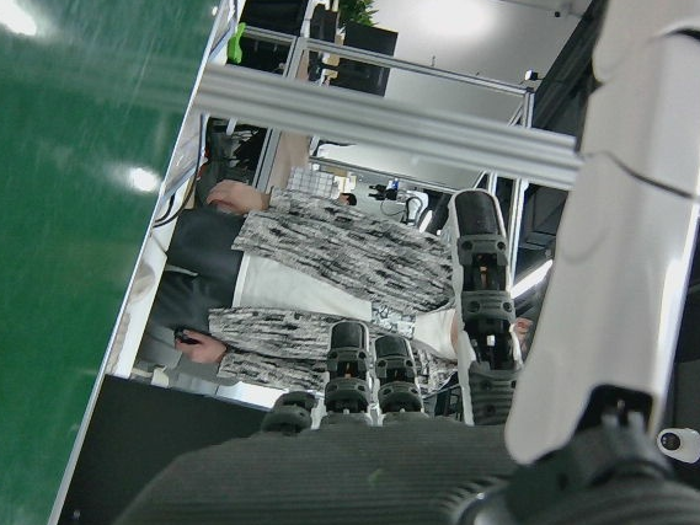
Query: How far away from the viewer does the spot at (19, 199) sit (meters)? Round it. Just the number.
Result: 0.23
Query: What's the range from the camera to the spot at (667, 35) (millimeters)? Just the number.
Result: 76
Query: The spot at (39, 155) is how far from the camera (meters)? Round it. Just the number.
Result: 0.24
